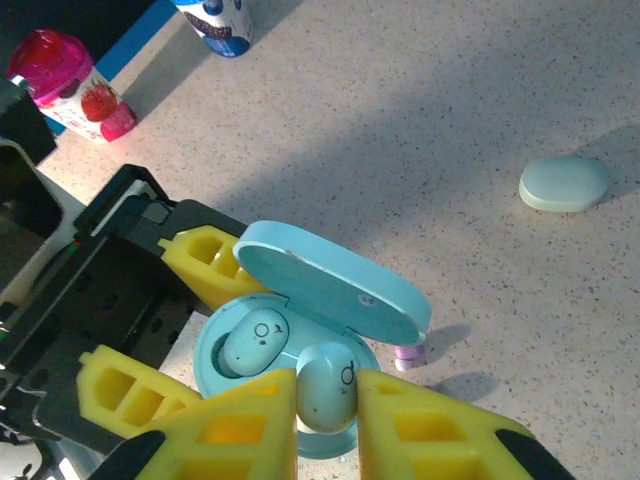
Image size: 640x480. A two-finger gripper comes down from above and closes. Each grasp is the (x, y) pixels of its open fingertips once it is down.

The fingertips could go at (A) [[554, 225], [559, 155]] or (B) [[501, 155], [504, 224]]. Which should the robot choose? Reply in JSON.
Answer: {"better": "A", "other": "slips"}

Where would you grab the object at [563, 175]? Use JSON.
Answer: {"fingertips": [[522, 224], [596, 158]]}

